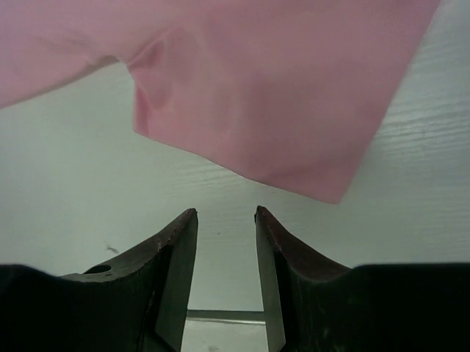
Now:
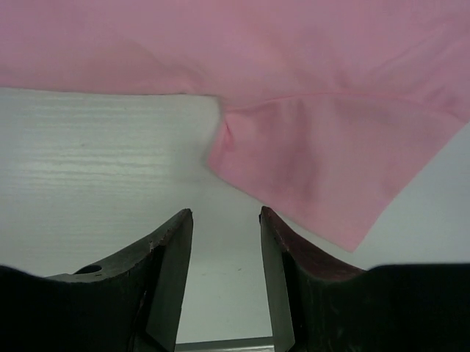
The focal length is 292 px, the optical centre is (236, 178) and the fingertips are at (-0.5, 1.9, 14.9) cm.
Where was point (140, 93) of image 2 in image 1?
[59, 82]
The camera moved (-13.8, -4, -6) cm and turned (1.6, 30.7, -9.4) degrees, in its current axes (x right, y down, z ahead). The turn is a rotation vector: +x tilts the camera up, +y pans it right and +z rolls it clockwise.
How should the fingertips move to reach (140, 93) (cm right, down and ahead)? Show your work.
Match in image 1: (59, 82)
Lens distortion: small
Without the rotation = (59, 82) rotated by (-1.6, -30.7, 9.4) degrees = (-258, -45)
Disparity in x = -258 − 140 = -398 px
Pixels from centre = -258 − 236 = -494 px
Depth = (focal length × move right − pixels from centre × move ahead) ÷ disparity = (292 × (-13.8) − (-494) × (-6)) ÷ (-398) = (-4029.6 − 2964) ÷ (-398) = -6993.6 ÷ (-398) = 17.6 cm
Right of the camera = (x − centre x) × depth ÷ focal length = (140 − 236) × 17.6 ÷ 292 = -5.8 cm
Down from the camera = (y − centre y) × depth ÷ focal length = (93 − 178) × 17.6 ÷ 292 = -5.1 cm
Offset = (right, down, depth) − fingertips = (-5.8, -5.1, 17.6) − (-0.5, 1.9, 14.9) = (-5.3, -7.0, 2.7) cm
Between the fingers? no
